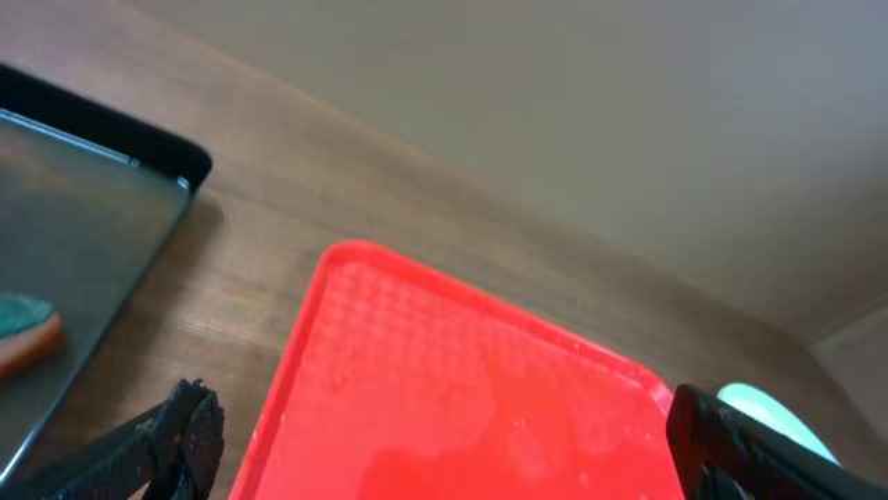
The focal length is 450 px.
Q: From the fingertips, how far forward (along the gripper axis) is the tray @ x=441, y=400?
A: 18.5 centimeters
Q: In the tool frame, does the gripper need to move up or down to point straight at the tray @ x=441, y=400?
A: down
